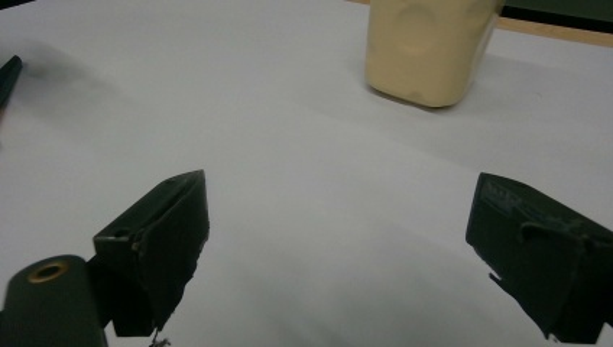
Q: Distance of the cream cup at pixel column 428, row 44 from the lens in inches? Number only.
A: 8.6
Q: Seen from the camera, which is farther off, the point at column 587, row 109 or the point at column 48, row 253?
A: point at column 587, row 109
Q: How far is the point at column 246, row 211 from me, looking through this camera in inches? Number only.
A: 7.7
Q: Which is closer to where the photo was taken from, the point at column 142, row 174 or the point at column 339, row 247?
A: point at column 339, row 247
